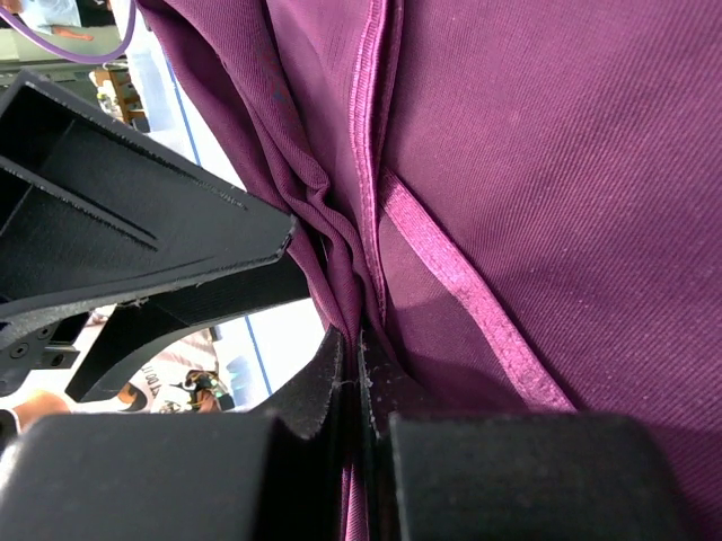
The spot at pixel (672, 446): more than 4 centimeters from the lens or not? (Y/N)
=> Y
Give me the range from the camera to the spot at pixel (369, 372). Roughly is fine.
=> 10 centimeters
Please verify whether the lens is less than 5 centimeters from the spot at pixel (501, 96). (Y/N)
=> N
camera to the spot at pixel (595, 400) distance pls
Roughly is fine.
=> 8 centimeters
Depth of the spot at pixel (311, 35) from the viewer? Roughly is fine.
=> 12 centimeters
